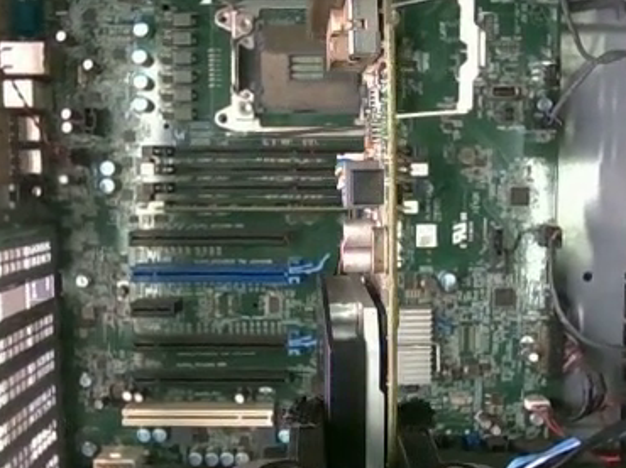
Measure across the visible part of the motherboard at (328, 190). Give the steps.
True size ≈ 28.4 cm
Opposite edges: (56, 190), (554, 190)
Apparent size = 554 - 56 = 498 px
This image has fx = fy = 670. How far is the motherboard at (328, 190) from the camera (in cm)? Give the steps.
Distance from the camera = focal length · true size / apparent size = 670 · 28.4 / 498 = 38.2 cm
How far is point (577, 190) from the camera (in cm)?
39.4
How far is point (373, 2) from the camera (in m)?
0.141
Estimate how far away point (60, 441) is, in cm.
38.1
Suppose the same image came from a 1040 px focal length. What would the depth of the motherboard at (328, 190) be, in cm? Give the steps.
Distance from the camera = focal length · true size / apparent size = 1040 · 28.4 / 498 = 59.3 cm
